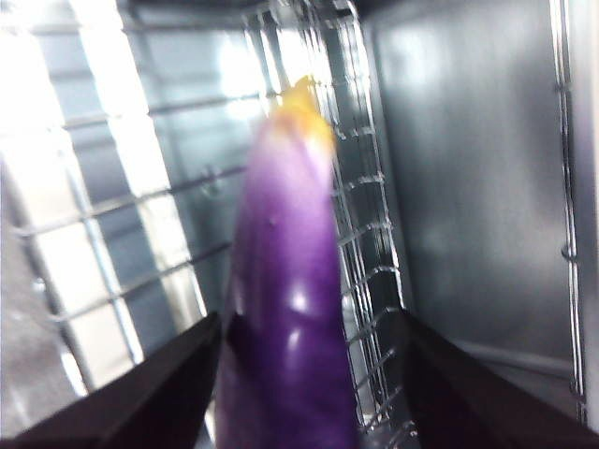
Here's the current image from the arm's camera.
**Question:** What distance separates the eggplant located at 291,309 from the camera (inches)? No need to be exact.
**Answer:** ~4 inches.

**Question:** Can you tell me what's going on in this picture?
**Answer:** A shiny purple eggplant with a yellowish tip is seen up close against a metal wire rack or basket. Smooth grey metal surfaces are visible around it. Dark, blurry shapes, probably the gripper's fingers, reach in from the bottom edge.

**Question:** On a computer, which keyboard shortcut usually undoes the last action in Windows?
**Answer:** Ctrl+Z

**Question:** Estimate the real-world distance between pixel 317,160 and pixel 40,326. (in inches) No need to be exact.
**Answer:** ~5 inches.

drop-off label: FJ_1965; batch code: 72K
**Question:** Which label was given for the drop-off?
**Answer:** FJ_1965

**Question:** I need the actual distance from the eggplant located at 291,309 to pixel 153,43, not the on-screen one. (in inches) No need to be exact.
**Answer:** ~5 inches.

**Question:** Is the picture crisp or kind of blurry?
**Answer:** Rather blurry

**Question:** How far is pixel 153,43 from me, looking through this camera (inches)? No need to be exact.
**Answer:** ~7 inches.

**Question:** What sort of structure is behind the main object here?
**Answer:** A metal wire rack or basket

